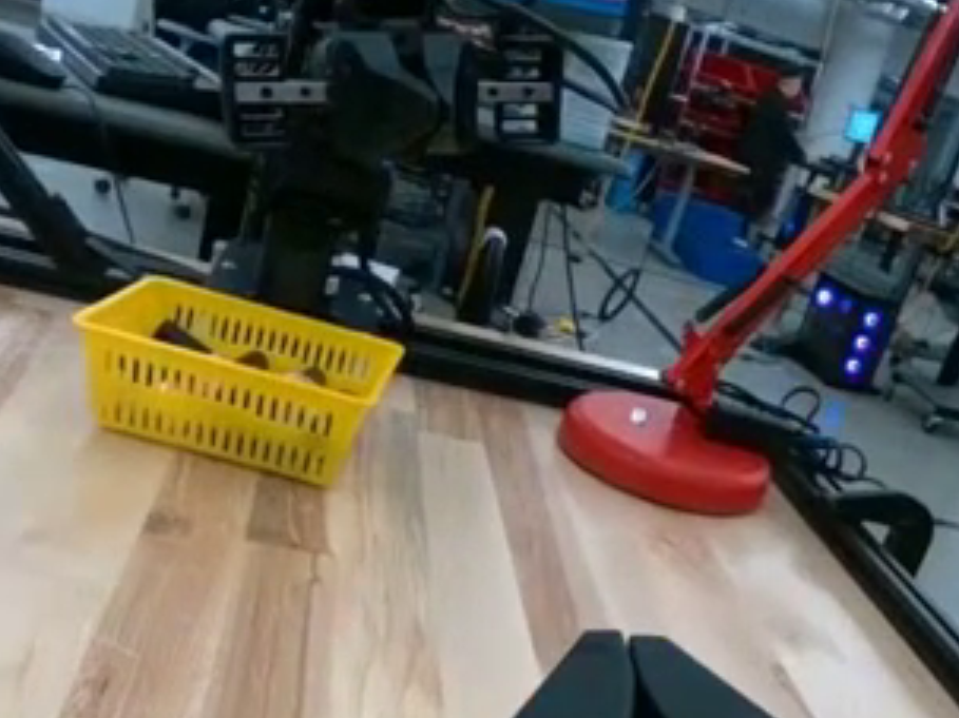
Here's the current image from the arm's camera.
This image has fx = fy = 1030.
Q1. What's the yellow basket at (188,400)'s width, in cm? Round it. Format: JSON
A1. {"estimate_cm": 15}

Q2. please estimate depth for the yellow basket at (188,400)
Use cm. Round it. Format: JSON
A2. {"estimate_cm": 52}

